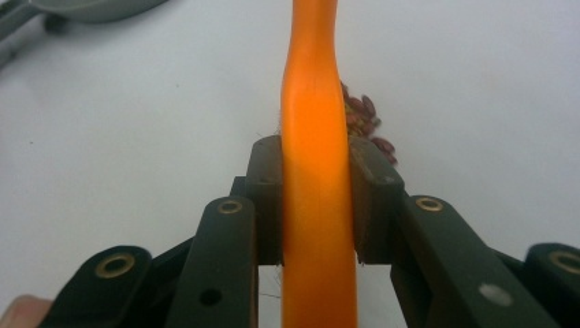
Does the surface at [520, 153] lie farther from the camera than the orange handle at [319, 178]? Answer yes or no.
yes
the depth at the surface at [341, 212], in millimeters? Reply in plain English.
In this image, the depth of the surface at [341, 212] is roughly 87 millimeters.
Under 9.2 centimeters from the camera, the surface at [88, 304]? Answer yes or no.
yes
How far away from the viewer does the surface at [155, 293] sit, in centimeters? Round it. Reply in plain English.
Seen from the camera, the surface at [155, 293] lies at a depth of 6 centimeters.
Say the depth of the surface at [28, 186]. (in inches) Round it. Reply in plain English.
The surface at [28, 186] sits 9 inches from the camera.
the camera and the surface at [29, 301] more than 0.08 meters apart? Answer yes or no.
yes
